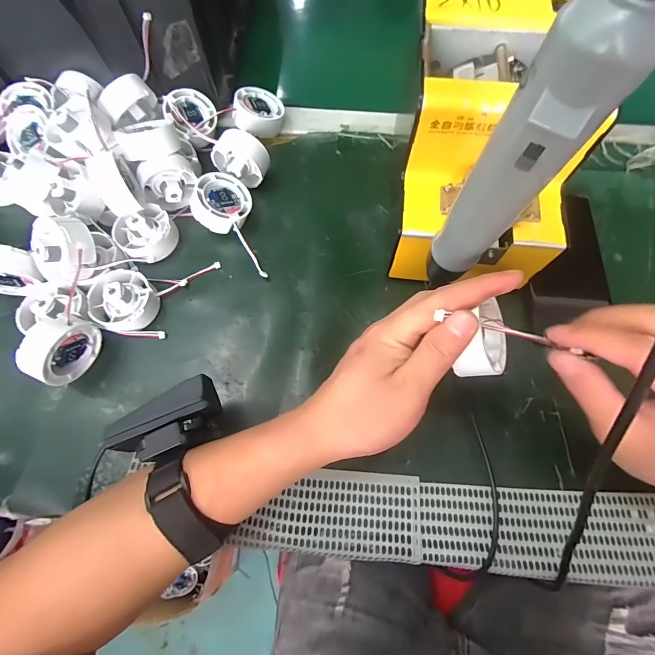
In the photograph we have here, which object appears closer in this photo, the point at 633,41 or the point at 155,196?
the point at 633,41

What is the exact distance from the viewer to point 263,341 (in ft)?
1.07

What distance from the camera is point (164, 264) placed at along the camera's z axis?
0.36 metres

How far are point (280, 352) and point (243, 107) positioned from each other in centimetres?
26.5

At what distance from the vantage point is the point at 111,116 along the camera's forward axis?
0.35 m

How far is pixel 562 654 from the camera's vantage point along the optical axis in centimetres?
37.0

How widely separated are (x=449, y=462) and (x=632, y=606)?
268 millimetres

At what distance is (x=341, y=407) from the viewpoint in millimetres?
213

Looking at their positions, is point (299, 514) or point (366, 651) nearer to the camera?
point (299, 514)

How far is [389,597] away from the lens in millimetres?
405

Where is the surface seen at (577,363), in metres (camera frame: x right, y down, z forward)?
(0.142, 0.020, 0.209)

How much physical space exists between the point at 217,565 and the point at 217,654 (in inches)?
15.10

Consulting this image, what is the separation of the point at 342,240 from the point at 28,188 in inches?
13.95

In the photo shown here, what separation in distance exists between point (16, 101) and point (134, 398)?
0.36 meters

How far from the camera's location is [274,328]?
0.33 metres

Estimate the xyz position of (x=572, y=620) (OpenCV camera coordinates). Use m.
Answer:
(0.243, 0.290, 0.377)

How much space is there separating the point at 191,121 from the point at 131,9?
0.10 metres

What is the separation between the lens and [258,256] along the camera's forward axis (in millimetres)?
359

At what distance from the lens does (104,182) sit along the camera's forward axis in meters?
0.31

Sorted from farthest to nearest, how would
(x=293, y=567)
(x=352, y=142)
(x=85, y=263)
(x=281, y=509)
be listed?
1. (x=293, y=567)
2. (x=352, y=142)
3. (x=85, y=263)
4. (x=281, y=509)

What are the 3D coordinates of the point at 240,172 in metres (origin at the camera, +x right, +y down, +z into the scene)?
(-0.088, -0.157, 0.362)

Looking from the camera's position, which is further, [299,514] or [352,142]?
[352,142]

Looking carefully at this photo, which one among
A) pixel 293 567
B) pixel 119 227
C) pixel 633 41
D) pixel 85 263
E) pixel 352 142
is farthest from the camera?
pixel 293 567
